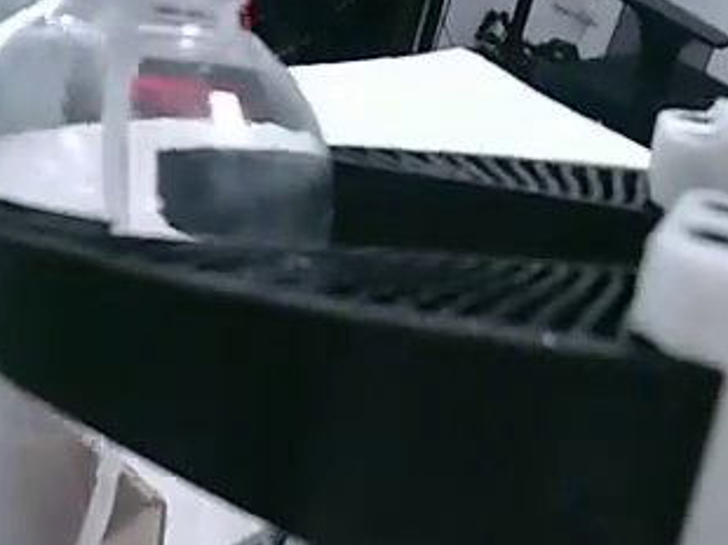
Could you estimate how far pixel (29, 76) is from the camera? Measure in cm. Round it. 11 centimetres
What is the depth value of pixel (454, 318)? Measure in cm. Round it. 7 centimetres
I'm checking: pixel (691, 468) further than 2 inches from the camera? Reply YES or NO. YES
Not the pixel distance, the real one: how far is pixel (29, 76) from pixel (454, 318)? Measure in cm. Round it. 6 centimetres
